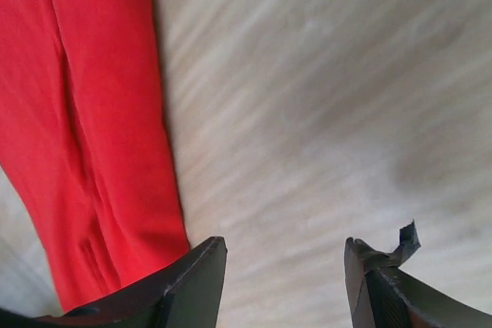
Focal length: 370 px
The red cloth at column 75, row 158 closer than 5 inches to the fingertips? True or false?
False

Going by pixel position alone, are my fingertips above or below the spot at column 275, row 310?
Above

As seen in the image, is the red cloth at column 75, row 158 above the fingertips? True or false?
True

